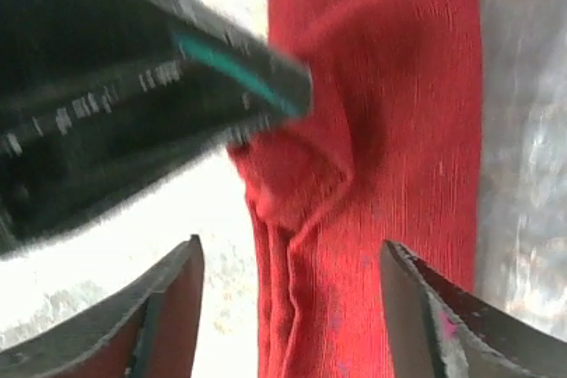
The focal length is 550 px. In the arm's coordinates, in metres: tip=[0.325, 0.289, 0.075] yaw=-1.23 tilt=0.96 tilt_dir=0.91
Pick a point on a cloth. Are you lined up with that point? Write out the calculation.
Cloth: pixel (380, 167)
Going straight down, the gripper lands at: (372, 229)
Error right in the image ~ 0.003 m
Error up in the image ~ 0.021 m
Image right, in the arm's axes = (cos(yaw), sin(yaw)) = (cos(-1.23), sin(-1.23)) = (0.334, -0.942)
Image up, in the arm's axes = (-sin(yaw), cos(yaw)) = (0.942, 0.334)
Move = error right * image right + error up * image up = 0.003 * (0.334, -0.942) + 0.021 * (0.942, 0.334) = (0.021, 0.004) m
Target = tip + move = (0.325, 0.289) + (0.021, 0.004) = (0.346, 0.293) m
Distance to move = sqrt(0.021**2 + 0.004**2) = 0.021 m
Lined up (within 0.02 m)? 0.021 >= 0.02, so no
